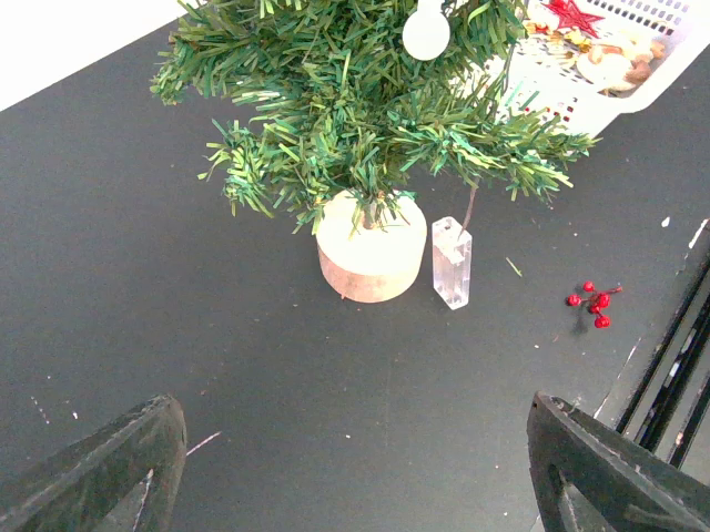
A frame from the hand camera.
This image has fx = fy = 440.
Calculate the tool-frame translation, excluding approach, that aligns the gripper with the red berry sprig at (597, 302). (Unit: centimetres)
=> 20.6 centimetres right; 11.8 centimetres down
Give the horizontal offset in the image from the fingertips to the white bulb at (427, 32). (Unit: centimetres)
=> 2.1 centimetres right
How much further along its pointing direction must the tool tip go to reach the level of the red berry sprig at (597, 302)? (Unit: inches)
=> roughly 10.2 inches
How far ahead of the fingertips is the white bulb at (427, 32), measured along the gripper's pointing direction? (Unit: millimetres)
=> roughly 88 millimetres
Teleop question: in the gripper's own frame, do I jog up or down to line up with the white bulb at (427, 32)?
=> up
